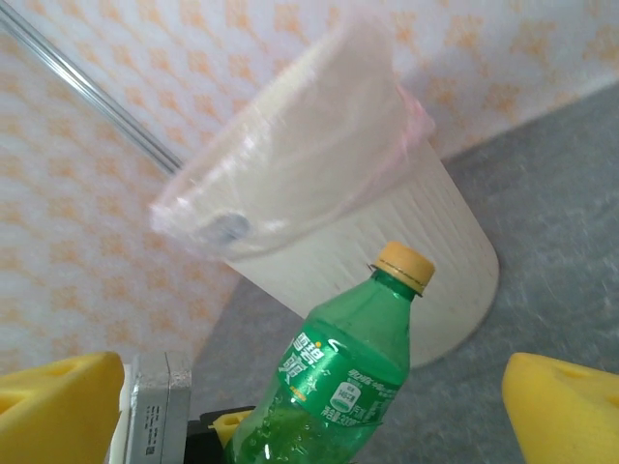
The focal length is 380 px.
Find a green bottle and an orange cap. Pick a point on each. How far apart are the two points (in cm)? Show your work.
Green bottle: pixel (342, 369), depth ≈ 18.1 cm
Orange cap: pixel (400, 261), depth ≈ 20.1 cm
Difference across the image ≈ 6.0 cm
Depth difference = 20.1 - 18.1 = 2.0 cm
Distance = √(difference across the image² + depth difference²) = √(6.0² + 2.0²) = 6.3 cm
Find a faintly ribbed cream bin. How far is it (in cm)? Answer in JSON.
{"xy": [424, 215], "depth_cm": 33.1}
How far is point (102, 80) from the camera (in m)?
0.87
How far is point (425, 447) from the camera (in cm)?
34.5
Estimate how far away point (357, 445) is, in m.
0.19
